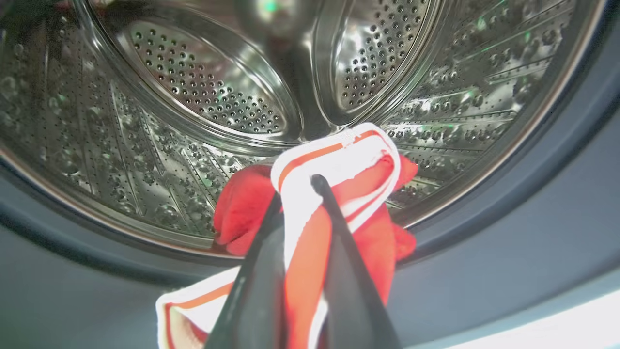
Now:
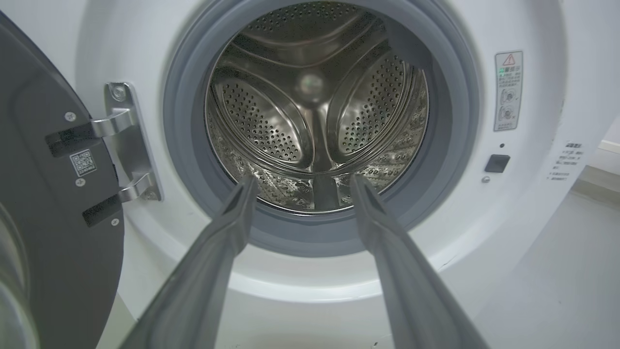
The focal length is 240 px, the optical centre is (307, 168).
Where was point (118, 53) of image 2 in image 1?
out of view
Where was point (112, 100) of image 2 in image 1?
out of view
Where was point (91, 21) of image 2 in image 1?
out of view
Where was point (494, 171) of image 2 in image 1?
out of view
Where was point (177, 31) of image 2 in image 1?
out of view
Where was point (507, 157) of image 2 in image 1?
out of view
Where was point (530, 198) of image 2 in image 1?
out of view
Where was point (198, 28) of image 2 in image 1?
out of view
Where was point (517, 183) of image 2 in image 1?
out of view
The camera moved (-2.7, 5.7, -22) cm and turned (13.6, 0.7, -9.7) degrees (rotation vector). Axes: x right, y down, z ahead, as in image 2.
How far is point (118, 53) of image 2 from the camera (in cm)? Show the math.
In image 1: out of view, so can't triangulate
Depth by eye ≈ 22.1 cm
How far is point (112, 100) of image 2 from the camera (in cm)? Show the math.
In image 1: out of view, so can't triangulate
Depth by eye ≈ 23.9 cm
